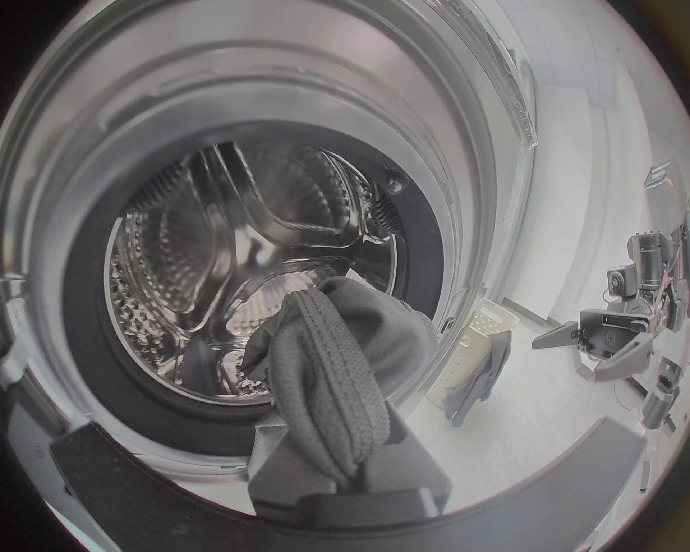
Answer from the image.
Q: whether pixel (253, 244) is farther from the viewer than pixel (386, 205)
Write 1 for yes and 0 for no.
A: 1
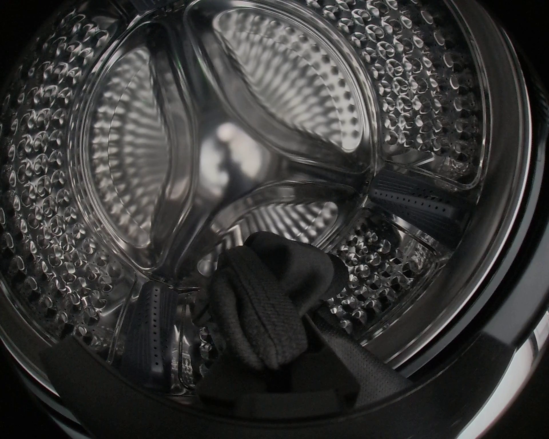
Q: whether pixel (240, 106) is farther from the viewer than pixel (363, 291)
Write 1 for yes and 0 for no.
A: 0
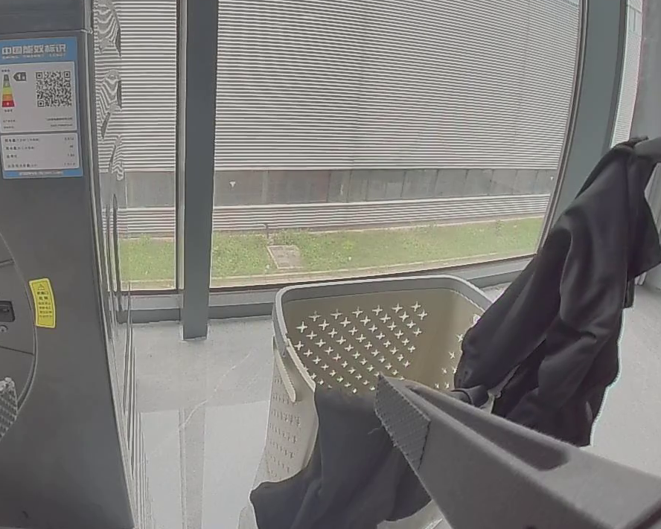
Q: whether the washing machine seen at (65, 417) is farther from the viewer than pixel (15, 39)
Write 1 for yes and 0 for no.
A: 1
